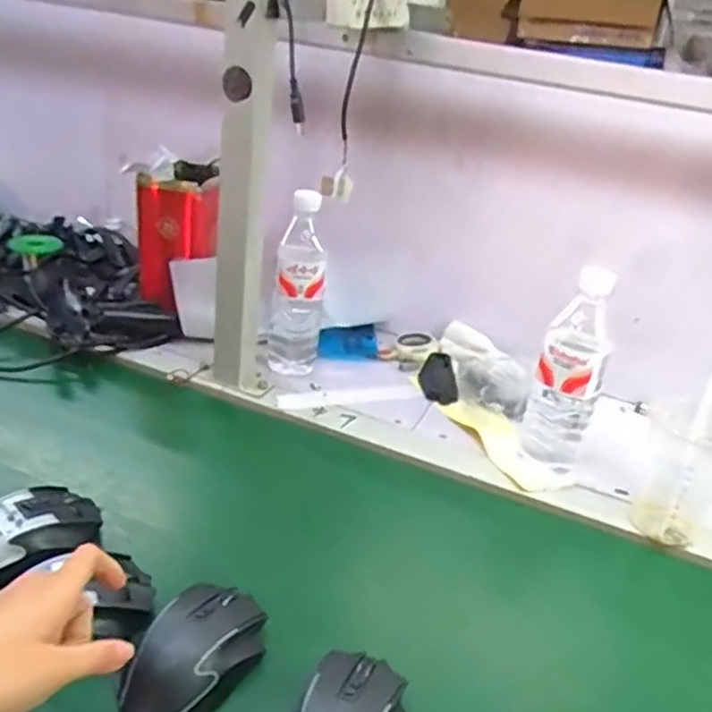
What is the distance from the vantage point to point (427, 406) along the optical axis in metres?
0.882

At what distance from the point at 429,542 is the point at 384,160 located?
47.7 cm

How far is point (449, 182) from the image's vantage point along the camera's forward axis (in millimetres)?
947

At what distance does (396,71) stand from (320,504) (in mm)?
501

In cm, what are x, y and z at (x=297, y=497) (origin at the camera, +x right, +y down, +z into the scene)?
(-6.2, 15.0, 75.5)

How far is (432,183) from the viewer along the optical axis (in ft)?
3.118

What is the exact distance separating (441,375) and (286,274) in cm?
23.8

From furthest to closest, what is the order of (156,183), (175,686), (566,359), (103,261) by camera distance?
(103,261), (156,183), (566,359), (175,686)

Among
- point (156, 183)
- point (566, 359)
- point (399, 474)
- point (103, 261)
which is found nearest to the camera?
point (566, 359)

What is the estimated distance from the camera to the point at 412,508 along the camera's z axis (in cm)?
76.5

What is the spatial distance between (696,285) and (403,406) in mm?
407

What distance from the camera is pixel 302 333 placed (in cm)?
88.9

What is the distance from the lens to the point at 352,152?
2.917ft

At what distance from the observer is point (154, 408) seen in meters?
0.812

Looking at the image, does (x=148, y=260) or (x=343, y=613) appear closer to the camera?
(x=343, y=613)

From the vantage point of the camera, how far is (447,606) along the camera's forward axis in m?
0.747

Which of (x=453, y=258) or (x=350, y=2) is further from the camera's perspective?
(x=453, y=258)

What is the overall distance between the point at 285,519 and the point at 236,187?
0.351 meters

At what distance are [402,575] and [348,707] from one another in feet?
0.981

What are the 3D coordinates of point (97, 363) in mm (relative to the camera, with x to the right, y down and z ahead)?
(-321, 9, 887)

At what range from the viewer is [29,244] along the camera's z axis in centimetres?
103.5

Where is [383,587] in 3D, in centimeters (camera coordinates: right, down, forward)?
(2.8, 24.1, 74.5)

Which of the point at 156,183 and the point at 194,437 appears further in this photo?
the point at 156,183
